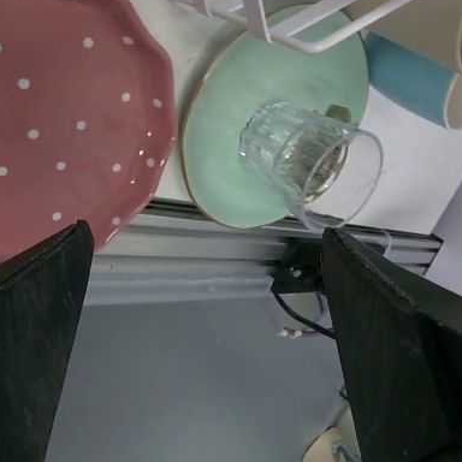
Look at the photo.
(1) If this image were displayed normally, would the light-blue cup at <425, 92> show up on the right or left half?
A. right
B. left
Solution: A
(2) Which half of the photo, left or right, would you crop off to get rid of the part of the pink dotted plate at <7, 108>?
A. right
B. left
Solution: B
